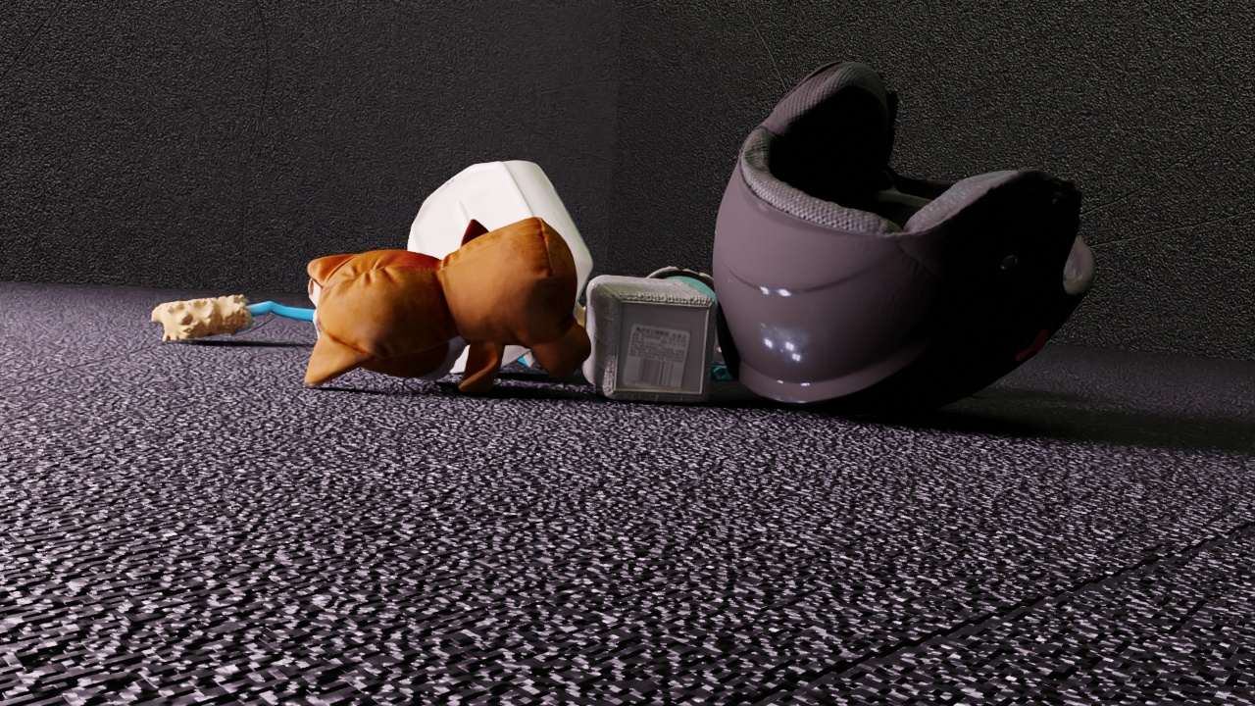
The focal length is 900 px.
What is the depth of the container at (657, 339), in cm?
69.0
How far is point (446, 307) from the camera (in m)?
0.590
